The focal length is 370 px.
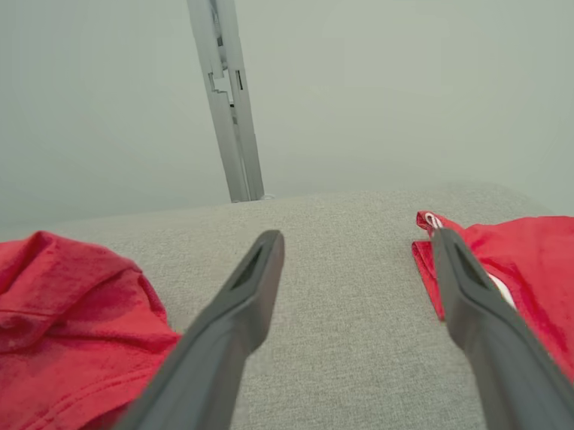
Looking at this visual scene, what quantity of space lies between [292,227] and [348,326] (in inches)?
6.66

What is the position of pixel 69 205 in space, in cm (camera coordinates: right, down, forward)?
(-45.7, -2.0, 85.5)

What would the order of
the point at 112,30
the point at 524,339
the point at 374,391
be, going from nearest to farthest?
the point at 524,339, the point at 374,391, the point at 112,30

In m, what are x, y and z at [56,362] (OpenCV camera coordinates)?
(-0.128, 0.083, 0.226)

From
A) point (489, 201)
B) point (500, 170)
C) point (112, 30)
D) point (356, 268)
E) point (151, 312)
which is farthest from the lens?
point (500, 170)

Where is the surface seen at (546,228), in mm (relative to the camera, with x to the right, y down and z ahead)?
(254, 13, 330)

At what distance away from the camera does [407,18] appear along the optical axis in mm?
659

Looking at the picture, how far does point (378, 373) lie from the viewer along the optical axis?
0.241 meters

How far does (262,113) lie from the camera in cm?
76.0

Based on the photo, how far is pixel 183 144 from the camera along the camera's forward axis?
0.781m

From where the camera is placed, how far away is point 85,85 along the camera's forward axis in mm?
737

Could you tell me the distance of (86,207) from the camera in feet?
2.811

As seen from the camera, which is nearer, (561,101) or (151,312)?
(151,312)

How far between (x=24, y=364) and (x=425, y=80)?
73.1 cm

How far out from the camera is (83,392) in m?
0.216

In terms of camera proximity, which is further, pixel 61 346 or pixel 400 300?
pixel 400 300

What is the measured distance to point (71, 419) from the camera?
20.8 centimetres

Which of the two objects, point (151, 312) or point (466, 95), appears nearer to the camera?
point (151, 312)

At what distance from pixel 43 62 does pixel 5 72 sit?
0.251ft

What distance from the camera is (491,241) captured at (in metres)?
0.310

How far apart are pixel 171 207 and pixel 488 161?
0.707 m

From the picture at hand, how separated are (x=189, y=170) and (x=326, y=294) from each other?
0.566m

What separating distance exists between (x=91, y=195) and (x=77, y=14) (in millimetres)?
349
